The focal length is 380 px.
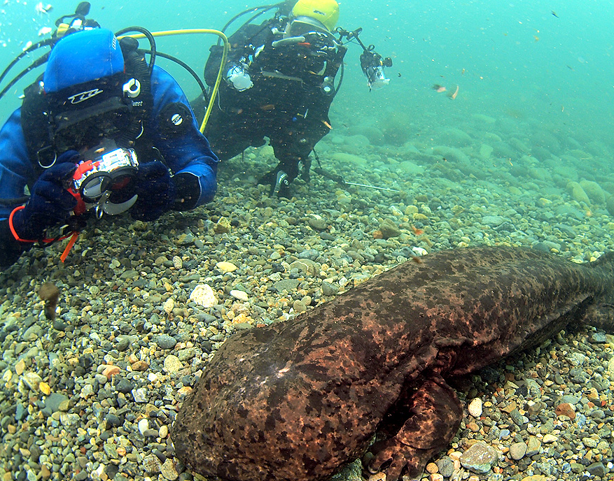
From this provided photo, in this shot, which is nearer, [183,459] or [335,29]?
[183,459]

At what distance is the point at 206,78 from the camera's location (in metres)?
7.59

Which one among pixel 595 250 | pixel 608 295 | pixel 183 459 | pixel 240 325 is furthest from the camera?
pixel 595 250

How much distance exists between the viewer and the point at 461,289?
8.81 feet

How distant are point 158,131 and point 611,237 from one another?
27.2 ft

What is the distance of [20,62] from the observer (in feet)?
245

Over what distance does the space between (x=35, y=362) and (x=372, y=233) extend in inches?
156

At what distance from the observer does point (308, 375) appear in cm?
210

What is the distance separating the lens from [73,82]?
11.6 feet

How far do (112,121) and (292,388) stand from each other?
10.4 feet

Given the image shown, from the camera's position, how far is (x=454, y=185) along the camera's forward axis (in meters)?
10.1

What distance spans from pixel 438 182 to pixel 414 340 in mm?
8547

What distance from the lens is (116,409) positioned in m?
2.62

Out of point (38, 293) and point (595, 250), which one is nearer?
point (38, 293)

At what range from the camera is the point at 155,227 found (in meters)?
4.43

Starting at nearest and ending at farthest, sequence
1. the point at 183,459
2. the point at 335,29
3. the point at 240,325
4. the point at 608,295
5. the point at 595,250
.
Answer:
the point at 183,459
the point at 240,325
the point at 608,295
the point at 595,250
the point at 335,29

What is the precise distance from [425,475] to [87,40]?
4.53 m

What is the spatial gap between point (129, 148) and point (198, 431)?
2734 mm

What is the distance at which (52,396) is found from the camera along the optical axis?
2.74 metres

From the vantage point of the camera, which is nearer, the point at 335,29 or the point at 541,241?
the point at 541,241

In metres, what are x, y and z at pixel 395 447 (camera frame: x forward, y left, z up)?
(2.27, -0.54, -1.28)

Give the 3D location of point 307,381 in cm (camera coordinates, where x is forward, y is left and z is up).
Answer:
(207, 0, -78)

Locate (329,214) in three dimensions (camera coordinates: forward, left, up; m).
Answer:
(5.82, -0.35, 0.39)
